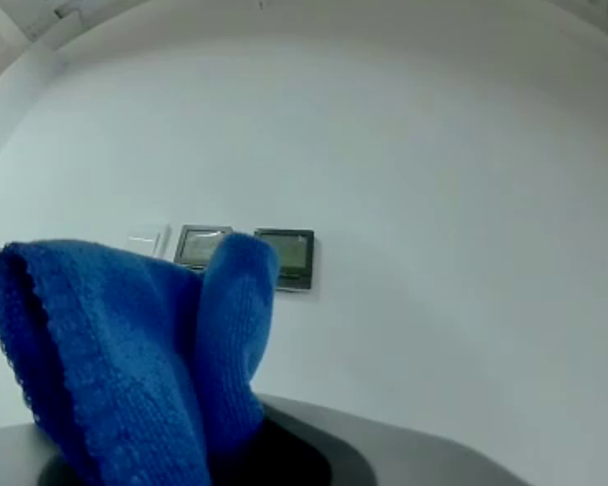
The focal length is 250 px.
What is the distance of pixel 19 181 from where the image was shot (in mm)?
509

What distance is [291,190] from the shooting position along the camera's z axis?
1.274ft

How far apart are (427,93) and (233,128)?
38.2 cm

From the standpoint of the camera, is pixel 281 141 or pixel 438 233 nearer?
pixel 438 233

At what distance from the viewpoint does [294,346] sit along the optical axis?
28.7cm

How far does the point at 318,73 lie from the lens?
52.2cm

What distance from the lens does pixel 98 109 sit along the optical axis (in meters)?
0.602

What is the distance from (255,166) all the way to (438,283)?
325 millimetres

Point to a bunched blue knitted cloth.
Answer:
(128, 347)

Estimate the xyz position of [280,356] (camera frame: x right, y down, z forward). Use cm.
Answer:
(-2.4, 13.5, 28.2)

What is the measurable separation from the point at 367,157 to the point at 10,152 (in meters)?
1.480

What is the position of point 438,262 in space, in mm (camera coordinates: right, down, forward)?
(172, 21, 320)

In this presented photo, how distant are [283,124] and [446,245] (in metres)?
0.338

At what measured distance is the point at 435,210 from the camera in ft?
1.151

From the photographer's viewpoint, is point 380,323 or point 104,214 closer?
point 380,323

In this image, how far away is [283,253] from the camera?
33.5 cm

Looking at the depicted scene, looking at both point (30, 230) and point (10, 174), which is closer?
point (30, 230)

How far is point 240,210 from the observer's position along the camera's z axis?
0.382 m
